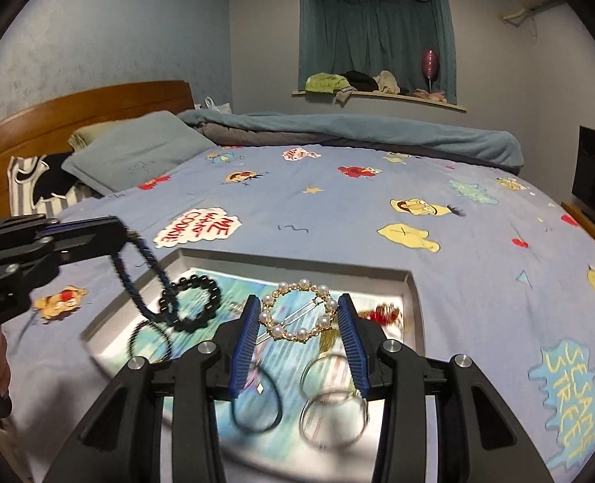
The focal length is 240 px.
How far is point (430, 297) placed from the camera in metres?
0.228

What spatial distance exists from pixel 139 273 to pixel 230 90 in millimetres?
2420

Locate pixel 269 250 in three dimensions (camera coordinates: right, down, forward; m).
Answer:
(-0.039, 0.013, 0.337)

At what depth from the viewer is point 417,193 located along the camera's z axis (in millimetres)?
509

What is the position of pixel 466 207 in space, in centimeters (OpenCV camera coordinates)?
(36.8, -7.5, 42.7)

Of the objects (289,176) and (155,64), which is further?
(155,64)

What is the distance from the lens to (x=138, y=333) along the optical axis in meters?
0.206

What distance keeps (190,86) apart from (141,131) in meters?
1.038

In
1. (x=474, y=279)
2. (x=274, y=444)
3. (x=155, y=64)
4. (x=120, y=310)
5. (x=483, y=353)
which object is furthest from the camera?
(x=155, y=64)

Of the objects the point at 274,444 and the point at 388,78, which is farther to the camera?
the point at 388,78

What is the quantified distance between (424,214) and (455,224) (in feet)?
0.212

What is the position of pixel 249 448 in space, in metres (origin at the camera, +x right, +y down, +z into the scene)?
(-0.032, 0.138, 0.114)

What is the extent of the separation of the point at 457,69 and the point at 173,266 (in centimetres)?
245.7

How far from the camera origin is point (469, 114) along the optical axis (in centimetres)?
153.6

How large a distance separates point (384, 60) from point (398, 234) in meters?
2.714

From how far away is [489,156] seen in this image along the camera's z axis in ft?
2.507

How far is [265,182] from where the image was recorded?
615 millimetres

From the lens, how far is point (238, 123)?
1.131 meters

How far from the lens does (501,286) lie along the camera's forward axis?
0.221 m

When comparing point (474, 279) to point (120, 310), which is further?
point (474, 279)

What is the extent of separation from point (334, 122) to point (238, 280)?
3.191ft

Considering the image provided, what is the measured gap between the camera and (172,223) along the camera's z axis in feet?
1.418

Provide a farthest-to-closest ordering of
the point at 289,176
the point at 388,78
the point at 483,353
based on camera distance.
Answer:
the point at 388,78
the point at 289,176
the point at 483,353
